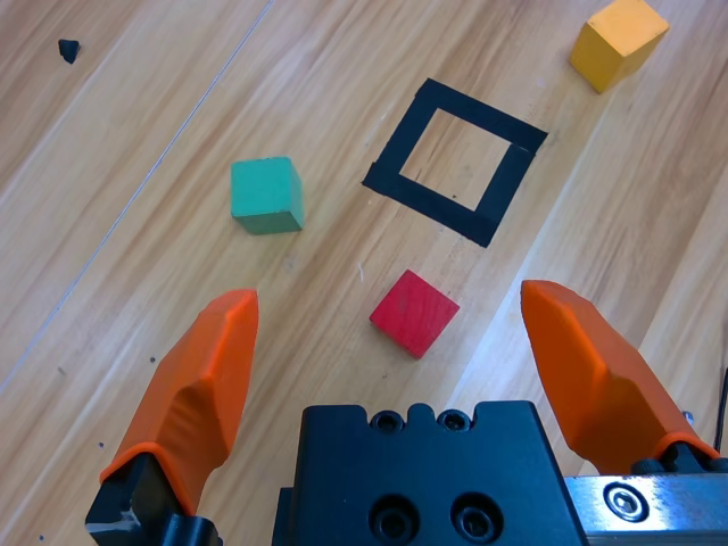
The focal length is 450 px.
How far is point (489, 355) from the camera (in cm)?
30.2
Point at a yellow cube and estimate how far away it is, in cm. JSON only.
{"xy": [615, 42], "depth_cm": 30.0}
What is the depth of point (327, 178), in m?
0.341
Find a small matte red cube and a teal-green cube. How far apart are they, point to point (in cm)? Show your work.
Small matte red cube: pixel (413, 313), depth ≈ 27.4 cm
Teal-green cube: pixel (266, 190), depth ≈ 29.9 cm
Offset in the image plane ≈ 12.4 cm
Depth offset = 29.9 - 27.4 = 2.5 cm
Total distance = √(offset in the image plane² + depth offset²) = √(12.4² + 2.5²) = 12.6 cm
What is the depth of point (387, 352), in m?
0.309
